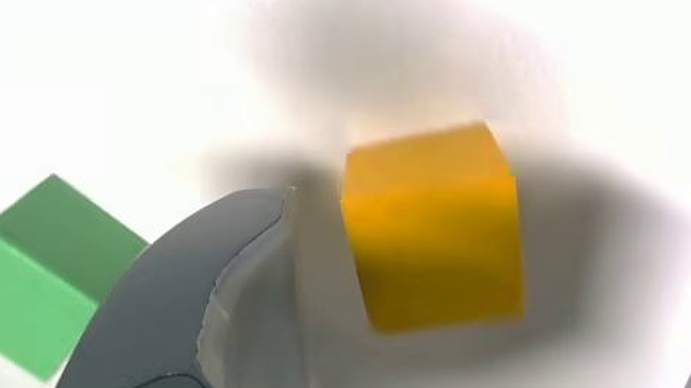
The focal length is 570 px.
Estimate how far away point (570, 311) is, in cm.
18.7
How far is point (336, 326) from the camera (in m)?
0.20
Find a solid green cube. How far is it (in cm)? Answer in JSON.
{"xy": [36, 274], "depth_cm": 15.7}
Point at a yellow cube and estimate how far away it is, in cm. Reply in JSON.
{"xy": [429, 201], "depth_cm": 13.2}
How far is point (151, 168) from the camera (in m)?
0.18
